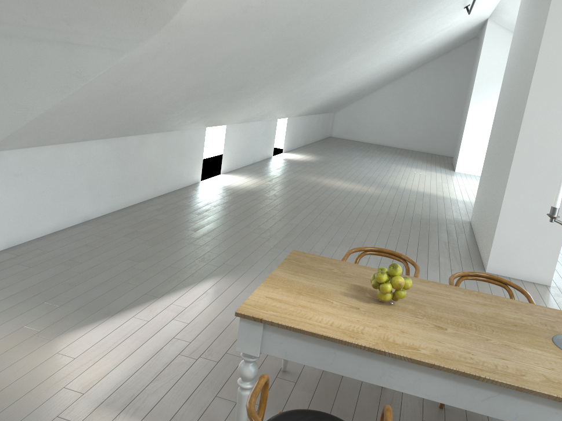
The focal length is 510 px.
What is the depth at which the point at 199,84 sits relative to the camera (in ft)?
18.0

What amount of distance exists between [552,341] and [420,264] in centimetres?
343

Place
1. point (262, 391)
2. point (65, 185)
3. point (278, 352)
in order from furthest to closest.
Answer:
point (65, 185) > point (278, 352) > point (262, 391)

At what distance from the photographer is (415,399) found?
327 centimetres

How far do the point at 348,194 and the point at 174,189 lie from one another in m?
3.19

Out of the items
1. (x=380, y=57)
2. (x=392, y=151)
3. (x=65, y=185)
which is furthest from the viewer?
(x=392, y=151)

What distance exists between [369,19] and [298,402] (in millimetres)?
5011

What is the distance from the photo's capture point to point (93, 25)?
3.64m

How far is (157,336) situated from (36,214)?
7.26 ft

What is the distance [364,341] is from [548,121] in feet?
14.4

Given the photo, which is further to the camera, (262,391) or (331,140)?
(331,140)

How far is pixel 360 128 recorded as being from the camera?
61.9 feet

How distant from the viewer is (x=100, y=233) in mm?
5443

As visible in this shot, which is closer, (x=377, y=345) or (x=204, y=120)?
(x=377, y=345)

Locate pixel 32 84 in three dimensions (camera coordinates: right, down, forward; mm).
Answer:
(-1917, -969, 3968)

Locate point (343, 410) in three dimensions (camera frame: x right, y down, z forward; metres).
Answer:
(0.37, 1.18, 3.06)

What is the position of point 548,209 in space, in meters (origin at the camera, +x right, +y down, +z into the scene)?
(2.95, -0.02, 5.65)

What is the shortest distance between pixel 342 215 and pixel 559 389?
5642 millimetres

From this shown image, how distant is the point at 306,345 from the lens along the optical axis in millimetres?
2305

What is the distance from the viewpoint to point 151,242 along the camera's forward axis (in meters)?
5.38

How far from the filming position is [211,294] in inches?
171

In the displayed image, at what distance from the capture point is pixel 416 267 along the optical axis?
3.56 meters
